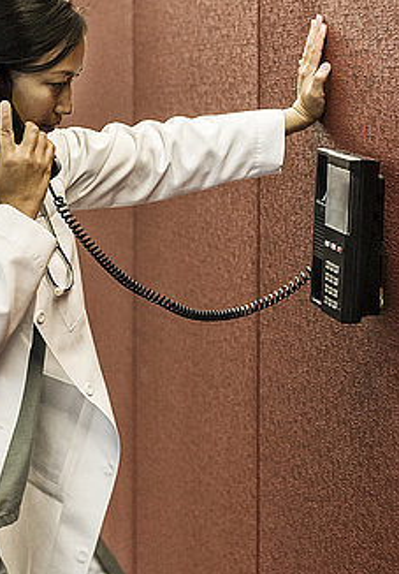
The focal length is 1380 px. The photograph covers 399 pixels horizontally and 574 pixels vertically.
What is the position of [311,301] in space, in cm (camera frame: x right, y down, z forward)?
(16, 2, 199)

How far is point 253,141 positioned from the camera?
2.11 metres

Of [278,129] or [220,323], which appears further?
[220,323]

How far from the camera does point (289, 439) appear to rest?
7.26 ft

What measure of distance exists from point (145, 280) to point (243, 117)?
3.16 ft

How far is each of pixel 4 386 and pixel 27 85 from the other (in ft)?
1.38

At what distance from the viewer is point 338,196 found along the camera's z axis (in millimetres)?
1869

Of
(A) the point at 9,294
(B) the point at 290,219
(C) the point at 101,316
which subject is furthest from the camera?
(C) the point at 101,316

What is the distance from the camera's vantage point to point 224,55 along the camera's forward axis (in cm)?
246

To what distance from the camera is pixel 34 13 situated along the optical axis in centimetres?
190

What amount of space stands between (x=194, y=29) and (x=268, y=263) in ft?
1.91

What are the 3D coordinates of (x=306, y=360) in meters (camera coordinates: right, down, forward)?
(0.16, 0.11, 2.13)

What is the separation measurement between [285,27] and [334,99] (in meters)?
0.22

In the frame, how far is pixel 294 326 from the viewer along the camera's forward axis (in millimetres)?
2173

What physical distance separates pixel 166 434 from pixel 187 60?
796 mm

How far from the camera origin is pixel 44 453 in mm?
2131

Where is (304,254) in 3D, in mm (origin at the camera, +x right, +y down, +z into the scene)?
(161, -50, 2114)

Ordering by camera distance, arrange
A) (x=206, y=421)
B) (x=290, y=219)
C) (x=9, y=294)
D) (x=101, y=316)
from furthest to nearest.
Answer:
1. (x=101, y=316)
2. (x=206, y=421)
3. (x=290, y=219)
4. (x=9, y=294)

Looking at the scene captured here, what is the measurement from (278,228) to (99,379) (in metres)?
0.39

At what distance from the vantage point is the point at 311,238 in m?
2.06

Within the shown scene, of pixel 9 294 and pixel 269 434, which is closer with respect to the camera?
pixel 9 294

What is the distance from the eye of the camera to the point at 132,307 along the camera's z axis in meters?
3.20

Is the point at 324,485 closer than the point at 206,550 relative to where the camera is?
Yes
